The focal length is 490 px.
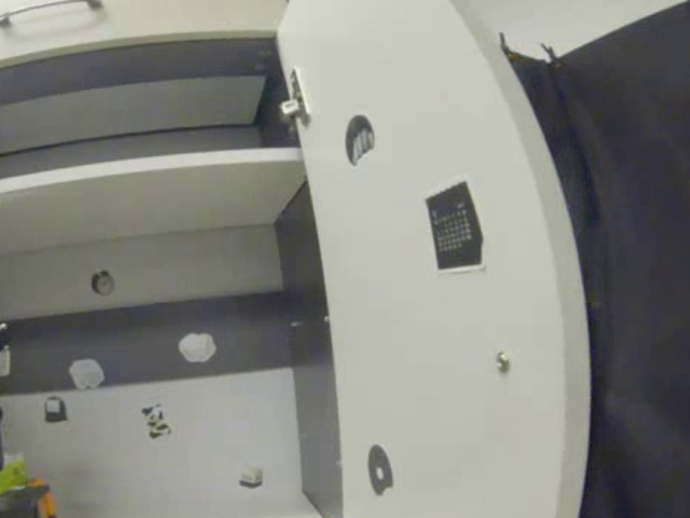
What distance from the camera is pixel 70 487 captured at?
1.715 ft

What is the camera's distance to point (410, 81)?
239 mm

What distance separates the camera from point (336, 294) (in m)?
0.39

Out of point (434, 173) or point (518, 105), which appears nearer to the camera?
point (518, 105)

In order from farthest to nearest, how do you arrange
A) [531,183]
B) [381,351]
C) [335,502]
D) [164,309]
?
[164,309]
[335,502]
[381,351]
[531,183]

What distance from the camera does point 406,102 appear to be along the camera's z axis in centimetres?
24.8

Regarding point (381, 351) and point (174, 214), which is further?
point (174, 214)

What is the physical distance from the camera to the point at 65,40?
0.38 meters

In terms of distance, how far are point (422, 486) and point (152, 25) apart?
515mm

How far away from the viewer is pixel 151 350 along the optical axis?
0.61m

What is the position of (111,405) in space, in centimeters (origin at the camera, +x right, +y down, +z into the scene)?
(-32.6, 23.1, 57.7)

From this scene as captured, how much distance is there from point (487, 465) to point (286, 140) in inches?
17.00

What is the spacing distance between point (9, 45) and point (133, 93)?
17.9 cm

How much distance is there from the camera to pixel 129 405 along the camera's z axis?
0.59m

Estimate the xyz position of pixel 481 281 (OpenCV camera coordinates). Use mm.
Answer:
(61, 9, 205)

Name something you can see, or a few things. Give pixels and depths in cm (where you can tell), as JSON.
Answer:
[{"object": "handle", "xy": [55, 9], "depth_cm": 38.5}, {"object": "green bottle", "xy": [11, 480]}]

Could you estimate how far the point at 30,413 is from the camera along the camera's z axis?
53.0cm

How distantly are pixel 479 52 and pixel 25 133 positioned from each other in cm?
60.6
